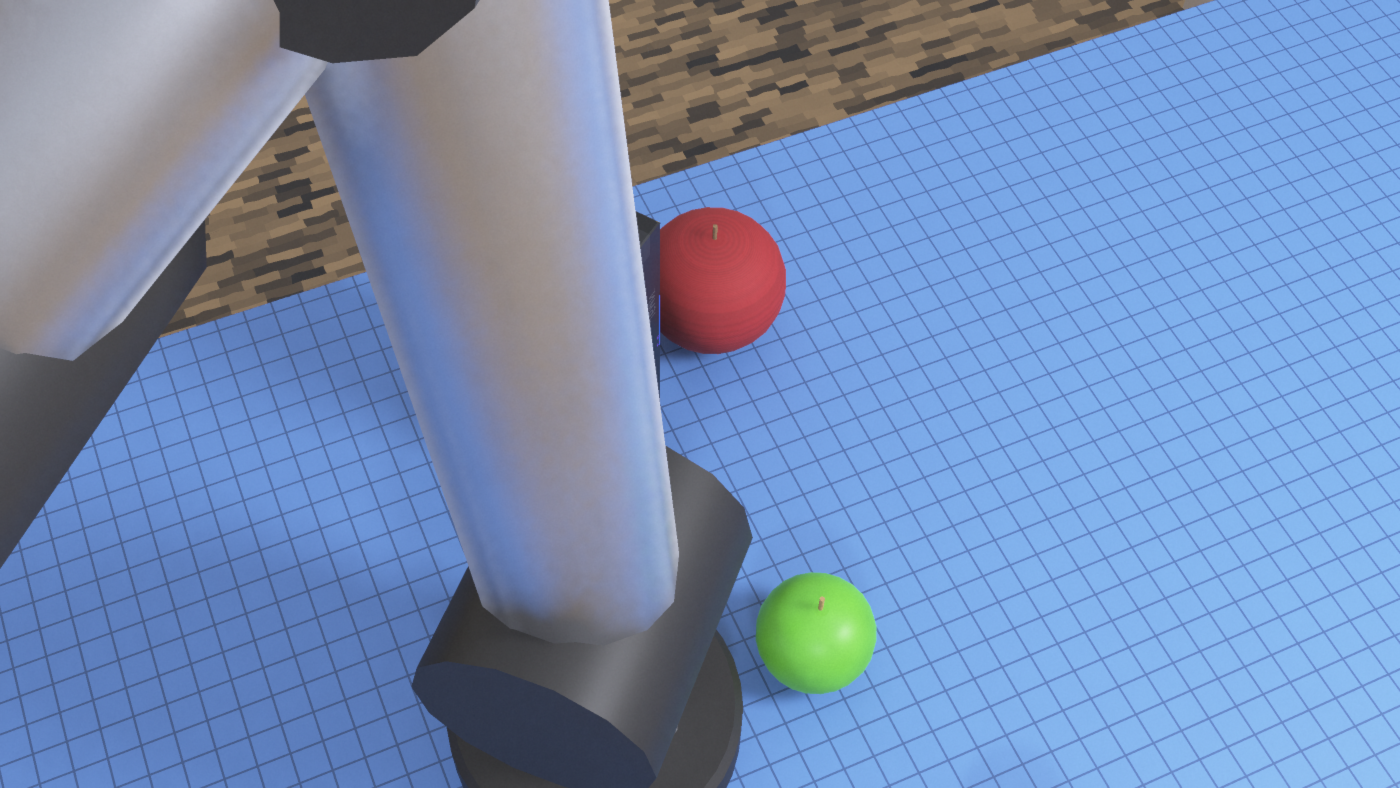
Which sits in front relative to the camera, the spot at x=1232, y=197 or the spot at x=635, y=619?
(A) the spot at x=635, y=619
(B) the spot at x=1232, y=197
A

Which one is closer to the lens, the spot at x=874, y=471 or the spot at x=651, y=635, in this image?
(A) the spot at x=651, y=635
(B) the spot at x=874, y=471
A

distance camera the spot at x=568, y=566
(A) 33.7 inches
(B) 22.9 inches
B

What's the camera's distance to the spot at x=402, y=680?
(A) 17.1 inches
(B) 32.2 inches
B

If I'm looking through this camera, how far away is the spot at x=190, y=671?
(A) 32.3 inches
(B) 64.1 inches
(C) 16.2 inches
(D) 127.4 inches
A

